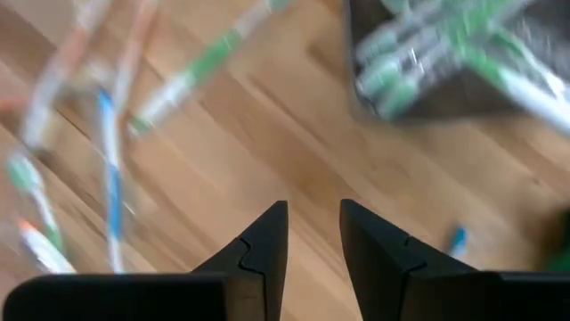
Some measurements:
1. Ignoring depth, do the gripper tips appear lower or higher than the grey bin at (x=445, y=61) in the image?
lower
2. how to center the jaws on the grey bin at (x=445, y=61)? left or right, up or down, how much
8.8 centimeters to the right, 5.0 centimeters up
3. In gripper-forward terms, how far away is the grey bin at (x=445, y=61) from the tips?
roughly 9.6 centimeters
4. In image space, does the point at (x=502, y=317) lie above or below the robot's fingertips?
below
